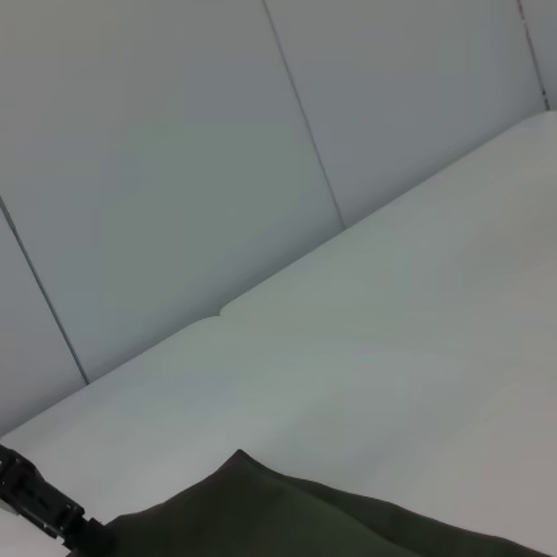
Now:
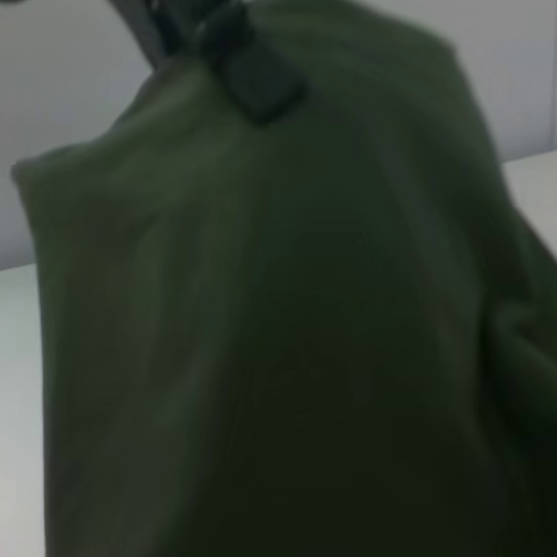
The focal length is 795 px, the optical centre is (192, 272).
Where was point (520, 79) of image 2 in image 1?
[296, 184]
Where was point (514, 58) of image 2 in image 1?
[285, 170]
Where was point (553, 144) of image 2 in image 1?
[343, 223]
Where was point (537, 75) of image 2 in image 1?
[309, 176]
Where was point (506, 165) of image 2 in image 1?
[310, 254]
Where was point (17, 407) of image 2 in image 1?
out of view
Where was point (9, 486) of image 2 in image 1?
out of view
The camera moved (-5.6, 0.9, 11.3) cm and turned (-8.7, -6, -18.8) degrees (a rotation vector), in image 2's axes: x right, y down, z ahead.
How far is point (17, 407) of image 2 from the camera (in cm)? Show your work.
Match in image 1: out of view, so can't triangulate
Depth ≈ 47.0 cm
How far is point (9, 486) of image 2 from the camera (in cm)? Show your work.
Match in image 1: out of view, so can't triangulate
Depth ≈ 39.7 cm
